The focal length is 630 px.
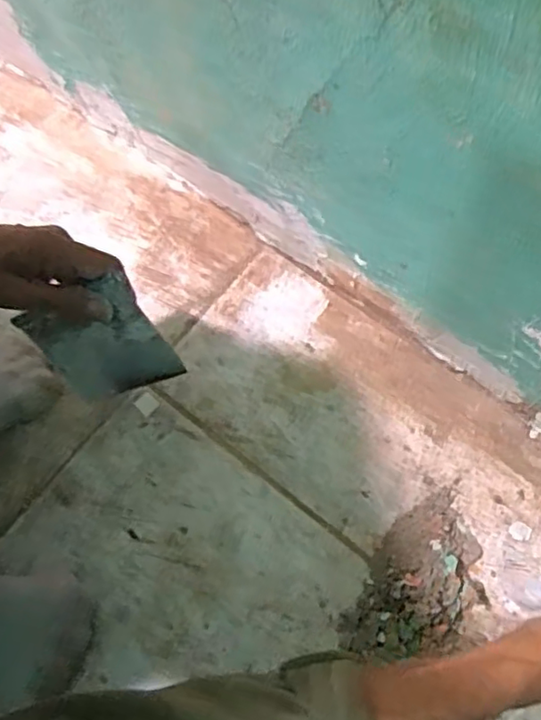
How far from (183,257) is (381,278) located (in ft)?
0.70

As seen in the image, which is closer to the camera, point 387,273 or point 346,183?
point 346,183

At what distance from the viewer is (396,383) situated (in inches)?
21.63

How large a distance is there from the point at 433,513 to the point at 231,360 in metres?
0.22

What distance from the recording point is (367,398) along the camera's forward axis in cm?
54.7

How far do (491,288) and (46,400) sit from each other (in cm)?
39.9

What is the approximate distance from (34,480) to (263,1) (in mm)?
423

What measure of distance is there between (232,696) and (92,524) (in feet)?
0.82

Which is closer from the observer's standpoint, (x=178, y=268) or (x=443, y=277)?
(x=443, y=277)

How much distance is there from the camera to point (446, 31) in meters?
0.26

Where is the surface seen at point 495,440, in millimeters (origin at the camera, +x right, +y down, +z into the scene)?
(194, 69, 517)

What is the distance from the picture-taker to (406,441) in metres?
0.53

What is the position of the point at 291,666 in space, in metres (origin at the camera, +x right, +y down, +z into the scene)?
(0.014, 0.175, 0.357)

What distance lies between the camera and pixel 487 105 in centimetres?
27.5

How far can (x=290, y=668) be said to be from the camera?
35.5 centimetres

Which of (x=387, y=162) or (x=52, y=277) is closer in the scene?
(x=387, y=162)

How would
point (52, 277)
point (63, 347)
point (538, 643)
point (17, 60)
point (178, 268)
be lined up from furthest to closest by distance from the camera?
point (17, 60) → point (178, 268) → point (63, 347) → point (52, 277) → point (538, 643)

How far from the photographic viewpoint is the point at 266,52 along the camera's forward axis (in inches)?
14.69

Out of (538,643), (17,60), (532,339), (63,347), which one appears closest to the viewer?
(538,643)

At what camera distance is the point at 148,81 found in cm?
52.9

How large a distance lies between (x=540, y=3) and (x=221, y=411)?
413mm

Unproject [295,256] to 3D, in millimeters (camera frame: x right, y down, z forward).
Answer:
(27, -98, 605)

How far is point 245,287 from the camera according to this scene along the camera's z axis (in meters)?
0.61
